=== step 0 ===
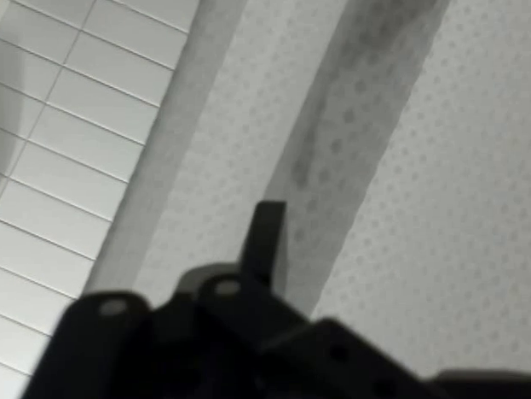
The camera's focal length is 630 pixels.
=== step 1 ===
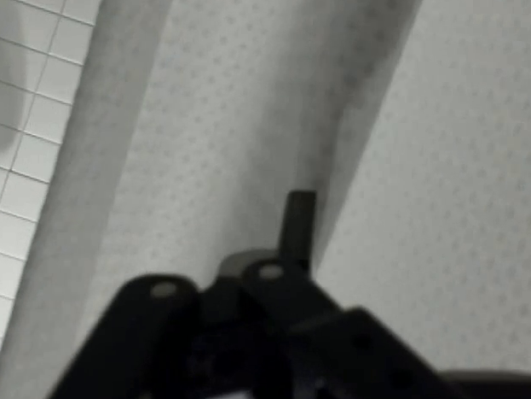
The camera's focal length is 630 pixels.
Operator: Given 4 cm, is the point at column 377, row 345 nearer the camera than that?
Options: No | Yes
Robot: No
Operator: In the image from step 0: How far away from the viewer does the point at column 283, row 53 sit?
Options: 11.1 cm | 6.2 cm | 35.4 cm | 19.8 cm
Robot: 19.8 cm
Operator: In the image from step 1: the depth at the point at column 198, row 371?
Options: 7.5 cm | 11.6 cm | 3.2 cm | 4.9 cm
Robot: 11.6 cm
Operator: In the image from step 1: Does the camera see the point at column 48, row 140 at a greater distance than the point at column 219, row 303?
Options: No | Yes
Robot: Yes
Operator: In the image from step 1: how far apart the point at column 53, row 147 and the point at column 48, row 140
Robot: 1.7 cm.
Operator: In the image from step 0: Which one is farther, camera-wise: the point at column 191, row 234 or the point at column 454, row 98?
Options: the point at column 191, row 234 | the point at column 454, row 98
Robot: the point at column 454, row 98
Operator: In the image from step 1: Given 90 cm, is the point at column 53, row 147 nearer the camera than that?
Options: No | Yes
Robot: No
